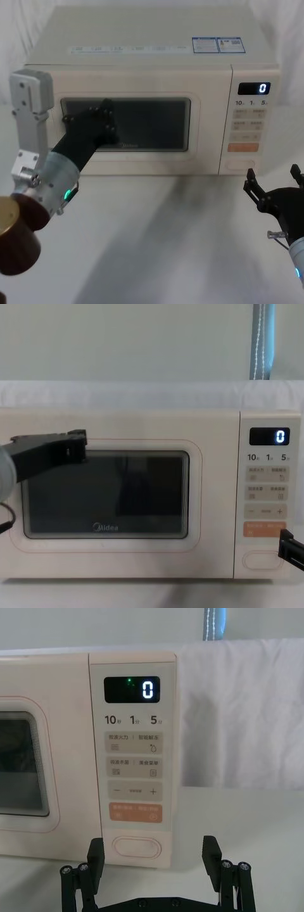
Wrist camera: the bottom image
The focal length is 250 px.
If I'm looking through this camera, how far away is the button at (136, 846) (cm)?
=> approximately 29.3 centimeters
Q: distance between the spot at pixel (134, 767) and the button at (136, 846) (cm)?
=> approximately 10.0 centimeters
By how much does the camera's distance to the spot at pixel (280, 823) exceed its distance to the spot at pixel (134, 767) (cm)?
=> approximately 16.1 centimeters
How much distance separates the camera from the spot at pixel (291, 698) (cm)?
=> approximately 56.8 centimeters
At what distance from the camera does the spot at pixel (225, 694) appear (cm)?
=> approximately 57.9 centimeters
